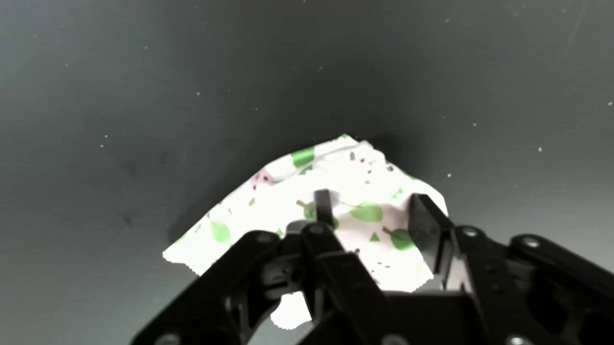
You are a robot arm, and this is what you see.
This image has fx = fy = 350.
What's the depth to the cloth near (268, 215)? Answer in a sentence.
It's roughly 178 millimetres from the lens.
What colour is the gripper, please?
Black
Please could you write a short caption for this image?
Gripper over a crumpled patterned cloth
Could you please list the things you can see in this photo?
A patterned cloth on a dark surface, with the black gripper's fingers in front of it.
